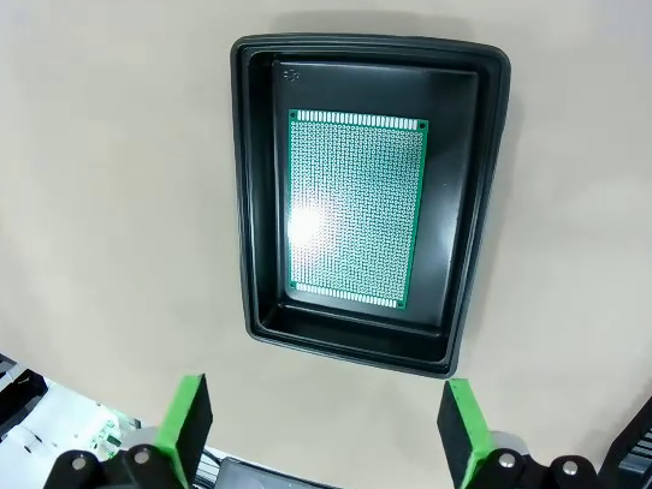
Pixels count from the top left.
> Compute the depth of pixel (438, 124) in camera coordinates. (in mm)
approximately 222 millimetres
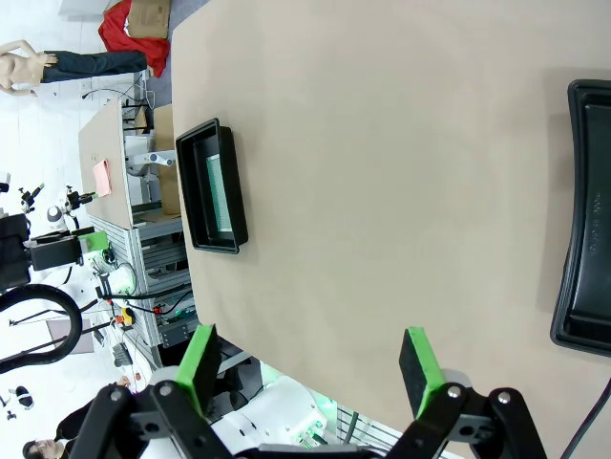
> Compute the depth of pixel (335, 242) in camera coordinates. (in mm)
approximately 374 millimetres
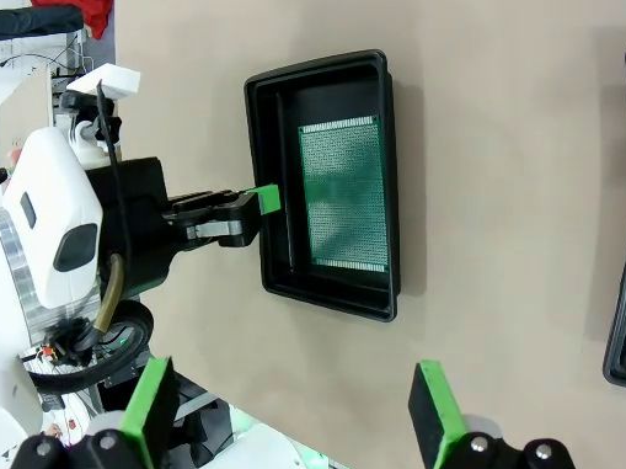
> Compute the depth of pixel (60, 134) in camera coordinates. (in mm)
approximately 189 millimetres
